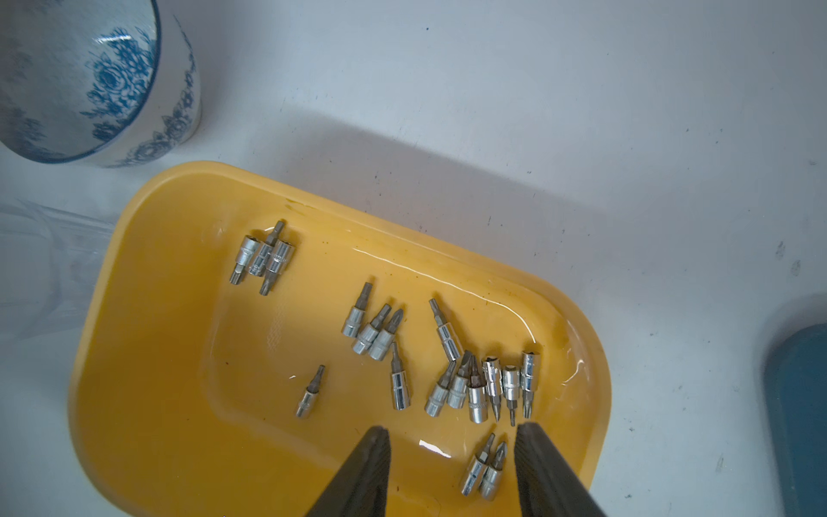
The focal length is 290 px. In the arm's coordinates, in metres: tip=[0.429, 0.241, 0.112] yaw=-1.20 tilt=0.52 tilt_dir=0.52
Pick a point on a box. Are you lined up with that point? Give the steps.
Box: pixel (178, 448)
Going straight down, the gripper lands at: (444, 358)
Offset right in the image ≈ -0.161 m
Offset up in the image ≈ -0.049 m
Image right, in the arm's axes = (cos(yaw), sin(yaw)) = (cos(-1.20), sin(-1.20)) = (0.362, -0.932)
Image up, in the arm's axes = (-sin(yaw), cos(yaw)) = (0.932, 0.362)
Move = offset right × image right + offset up × image up = -0.161 × (0.362, -0.932) + (-0.049) × (0.932, 0.362) = (-0.104, 0.132) m
Goal = tip + move = (0.429, 0.241) + (-0.104, 0.132) = (0.325, 0.373) m
Length of the move = √((-0.104)² + 0.132²) = 0.168 m
Lined up (within 0.02 m)? 0.168 ≥ 0.02, so no
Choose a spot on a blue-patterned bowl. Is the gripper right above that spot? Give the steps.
Blue-patterned bowl: pixel (88, 81)
Going straight down, the gripper lands at: (444, 358)
Offset right in the image ≈ -0.240 m
Offset up in the image ≈ 0.169 m
Image right, in the arm's axes = (cos(yaw), sin(yaw)) = (cos(-1.20), sin(-1.20)) = (0.362, -0.932)
Image up, in the arm's axes = (-sin(yaw), cos(yaw)) = (0.932, 0.362)
Move = offset right × image right + offset up × image up = -0.240 × (0.362, -0.932) + 0.169 × (0.932, 0.362) = (0.071, 0.285) m
Goal = tip + move = (0.429, 0.241) + (0.071, 0.285) = (0.500, 0.526) m
Length of the move = √(0.071² + 0.285²) = 0.294 m
Lined up (within 0.02 m)? 0.294 ≥ 0.02, so no
